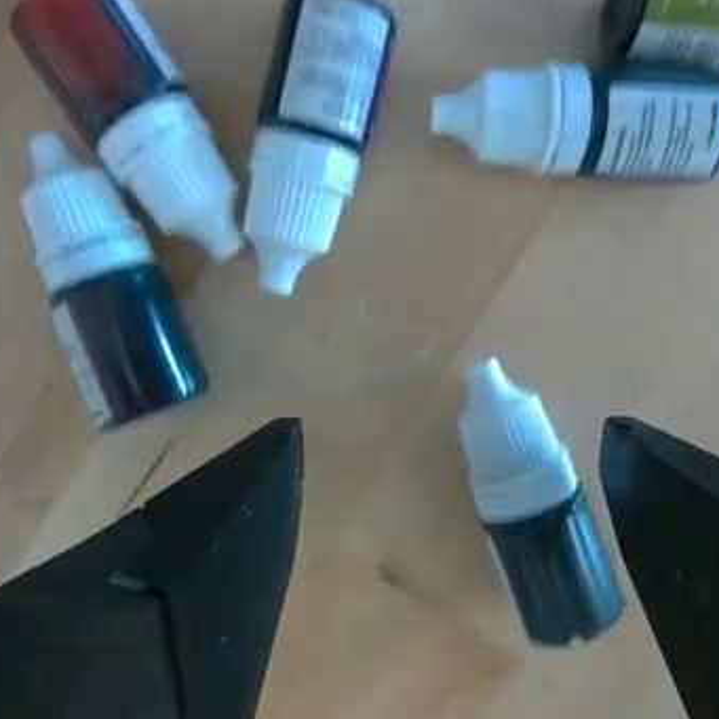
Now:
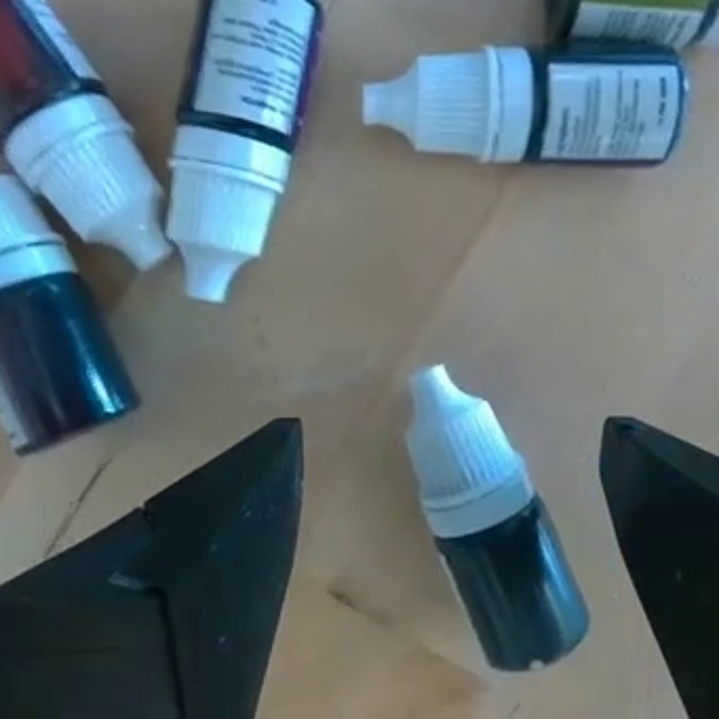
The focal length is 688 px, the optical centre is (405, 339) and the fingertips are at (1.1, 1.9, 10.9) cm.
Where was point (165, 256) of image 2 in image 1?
[239, 250]
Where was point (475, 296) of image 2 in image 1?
[525, 296]
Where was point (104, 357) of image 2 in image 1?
[179, 342]
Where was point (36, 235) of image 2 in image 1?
[123, 227]
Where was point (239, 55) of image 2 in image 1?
[320, 67]
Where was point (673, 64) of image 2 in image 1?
out of view
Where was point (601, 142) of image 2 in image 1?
[653, 159]
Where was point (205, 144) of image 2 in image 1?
[284, 148]
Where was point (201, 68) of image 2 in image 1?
[284, 78]
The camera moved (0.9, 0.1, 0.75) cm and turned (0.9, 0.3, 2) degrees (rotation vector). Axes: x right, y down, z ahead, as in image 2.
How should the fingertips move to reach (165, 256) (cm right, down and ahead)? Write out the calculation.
Same point in image 1: (239, 250)
Lens distortion: small
Corrected for the turn = (239, 250) rotated by (-0.9, -0.3, -2) degrees = (233, 267)
Shift in x = 233 - 165 = 68 px
Pixels from centre = 233 - 405 = -172 px
Depth = (focal length * move right - pixels from centre * move ahead) / shift = (688 * 0.9 - (-172) * 0.75) / 68 = (619.2 - (-129)) / 68 = 748.2 / 68 = 11.0 cm
Right of the camera = (x - centre x) * depth / focal length = (165 - 405) * 11.0 / 688 = -3.8 cm
Down from the camera = (y - centre y) * depth / focal length = (256 - 339) * 11.0 / 688 = -1.3 cm
From the fingertips = (right, down, depth) - fingertips = (-3.8, -1.3, 11.0) - (1.1, 1.9, 10.9) = (-4.9, -3.2, 0.1) cm
Would closing now pinch that exact spot? no
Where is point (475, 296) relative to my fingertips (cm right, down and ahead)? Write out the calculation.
Same point in image 1: (525, 296)
Lens distortion: small
Corrected for the turn = (525, 296) rotated by (-0.9, -0.3, -2) degrees = (520, 303)
Shift in x = 520 - 475 = 45 px
Pixels from centre = 520 - 405 = 115 px
Depth = (focal length * move right - pixels from centre * move ahead) / shift = (688 * 0.9 - 115 * 0.75) / 45 = (619.2 - 86.25) / 45 = 532.95 / 45 = 11.8 cm
Right of the camera = (x - centre x) * depth / focal length = (475 - 405) * 11.8 / 688 = 1.2 cm
Down from the camera = (y - centre y) * depth / focal length = (296 - 339) * 11.8 / 688 = -0.7 cm
From the fingertips = (right, down, depth) - fingertips = (1.2, -0.7, 11.8) - (1.1, 1.9, 10.9) = (0.1, -2.6, 0.9) cm
Would closing now pinch that exact spot? no
